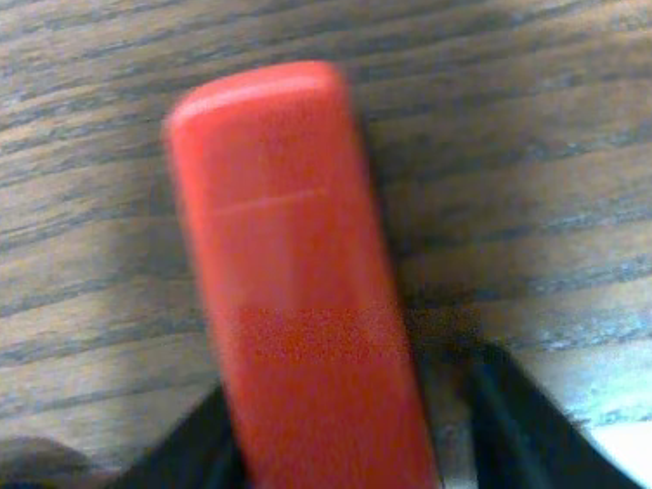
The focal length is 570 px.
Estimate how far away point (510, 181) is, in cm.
9.7
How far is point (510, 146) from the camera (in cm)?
9.7
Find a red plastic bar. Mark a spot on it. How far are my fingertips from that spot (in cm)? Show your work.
Where the fingertips would meet: pixel (369, 377), depth ≈ 9.5 cm
Red plastic bar: pixel (274, 200), depth ≈ 5.7 cm
Ahead = object depth − fingertip depth = 5.7 − 9.5 = -3.8 cm
Right of the fingertips ≈ -0.9 cm
Down from the fingertips ≈ -3.1 cm
Distance = √(ahead² + right² + down²) = √((-3.8)² + (-0.9)² + (-3.1)²) = 5.0 cm
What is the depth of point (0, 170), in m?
0.104
